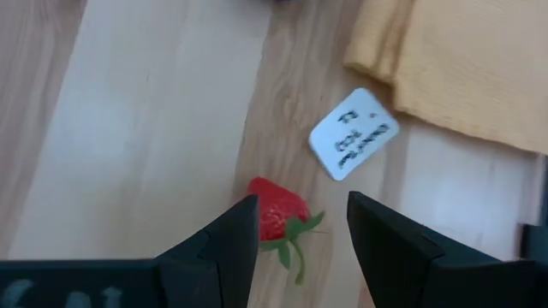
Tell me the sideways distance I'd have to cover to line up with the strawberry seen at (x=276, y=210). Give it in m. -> From here, 0.010 m to the left.
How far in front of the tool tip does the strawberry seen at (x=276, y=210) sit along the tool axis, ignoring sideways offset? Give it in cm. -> Around 1.2 cm to go.
